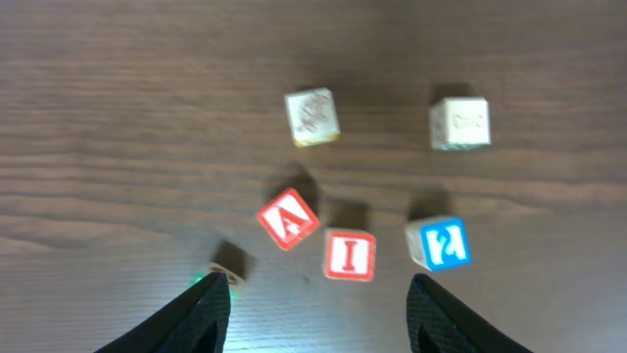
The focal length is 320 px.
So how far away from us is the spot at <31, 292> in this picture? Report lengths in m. About 0.224 m.
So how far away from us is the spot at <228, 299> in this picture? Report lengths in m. About 0.100 m.
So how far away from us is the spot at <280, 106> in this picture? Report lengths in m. About 0.240 m.
